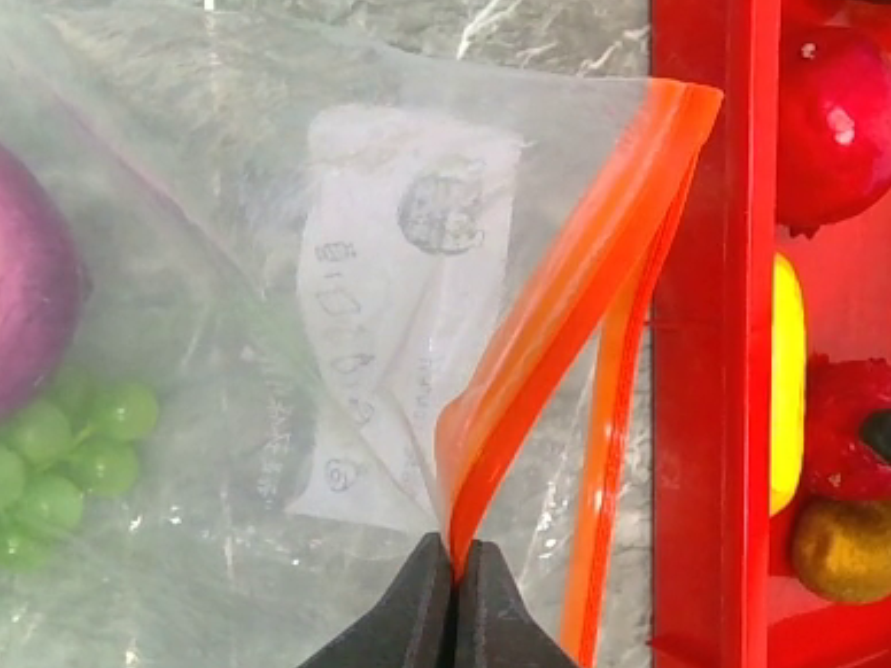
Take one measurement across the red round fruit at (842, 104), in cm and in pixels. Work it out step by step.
Real size ~ 7.0 cm
Endpoints: (842, 28), (842, 219)
Size in pixels = 219 - 28 = 191 px
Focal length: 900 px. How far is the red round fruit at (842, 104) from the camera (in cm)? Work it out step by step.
Depth = focal length * real size / size in pixels = 900 * 7.0 / 191 = 33.0 cm
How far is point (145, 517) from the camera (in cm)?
29.8
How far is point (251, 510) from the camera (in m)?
0.316
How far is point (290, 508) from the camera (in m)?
0.324
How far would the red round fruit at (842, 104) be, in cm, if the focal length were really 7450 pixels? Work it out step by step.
Depth = focal length * real size / size in pixels = 7450 * 7.0 / 191 = 273.0 cm
